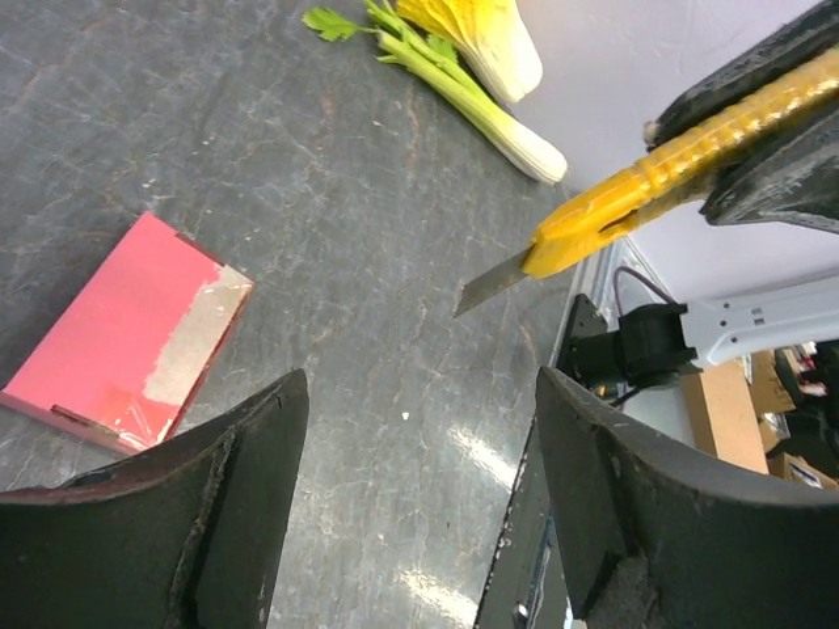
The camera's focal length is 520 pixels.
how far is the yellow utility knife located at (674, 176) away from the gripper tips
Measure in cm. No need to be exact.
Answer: 8
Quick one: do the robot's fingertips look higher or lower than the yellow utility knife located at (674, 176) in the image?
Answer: lower
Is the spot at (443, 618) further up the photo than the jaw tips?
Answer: no
